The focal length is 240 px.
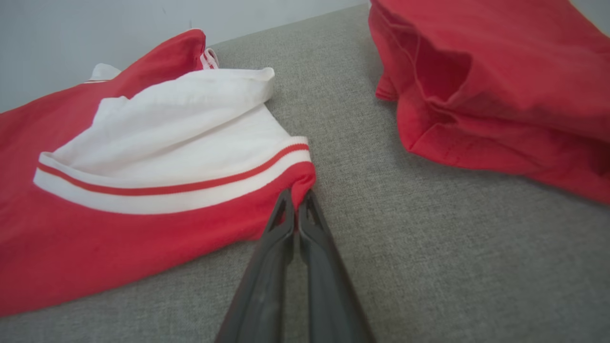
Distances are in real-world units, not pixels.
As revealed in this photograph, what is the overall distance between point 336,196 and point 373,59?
0.421ft

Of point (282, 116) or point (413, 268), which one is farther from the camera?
point (282, 116)

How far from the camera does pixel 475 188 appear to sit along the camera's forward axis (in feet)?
0.346

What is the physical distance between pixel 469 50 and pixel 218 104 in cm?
13.2

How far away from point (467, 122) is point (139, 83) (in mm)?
229

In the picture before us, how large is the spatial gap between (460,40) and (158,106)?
0.519ft

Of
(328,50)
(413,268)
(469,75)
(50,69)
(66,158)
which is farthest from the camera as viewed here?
(50,69)

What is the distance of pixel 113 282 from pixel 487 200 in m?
0.176

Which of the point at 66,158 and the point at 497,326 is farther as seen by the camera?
the point at 66,158

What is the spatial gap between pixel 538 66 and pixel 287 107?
124 mm

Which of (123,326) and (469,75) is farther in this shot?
(123,326)

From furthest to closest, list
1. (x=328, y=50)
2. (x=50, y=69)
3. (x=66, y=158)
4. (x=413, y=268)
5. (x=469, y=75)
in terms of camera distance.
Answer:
(x=50, y=69) > (x=328, y=50) > (x=66, y=158) > (x=413, y=268) > (x=469, y=75)

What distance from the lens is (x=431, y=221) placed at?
0.100 meters

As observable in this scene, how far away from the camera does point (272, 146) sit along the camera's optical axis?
0.131m

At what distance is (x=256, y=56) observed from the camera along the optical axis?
0.711 ft

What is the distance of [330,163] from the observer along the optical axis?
124mm

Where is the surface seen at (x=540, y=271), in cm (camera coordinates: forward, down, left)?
(8.5, 3.1, -8.9)

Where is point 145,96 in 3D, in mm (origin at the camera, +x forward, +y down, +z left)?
(146, -60, 101)

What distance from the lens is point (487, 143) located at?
9.2 cm

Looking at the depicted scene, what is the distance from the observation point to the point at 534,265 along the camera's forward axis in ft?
0.284

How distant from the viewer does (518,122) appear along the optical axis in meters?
0.081

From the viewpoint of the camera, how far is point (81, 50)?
0.410m

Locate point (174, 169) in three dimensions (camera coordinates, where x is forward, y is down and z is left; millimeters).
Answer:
(131, -12, 73)
